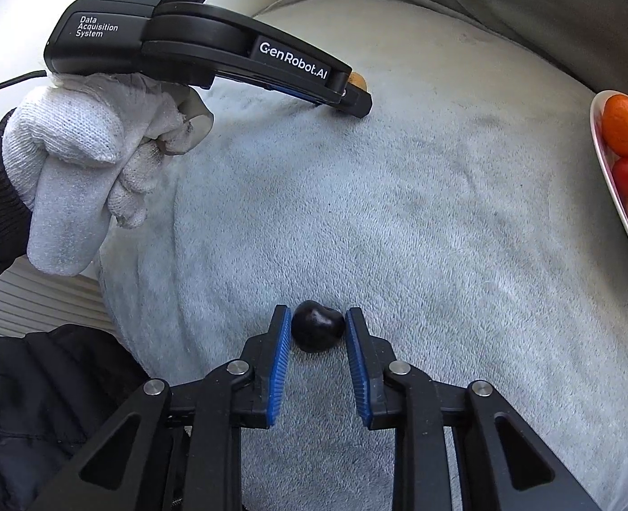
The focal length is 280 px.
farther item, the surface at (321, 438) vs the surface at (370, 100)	the surface at (370, 100)
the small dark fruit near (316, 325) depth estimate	11.6 cm
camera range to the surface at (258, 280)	15.1 cm
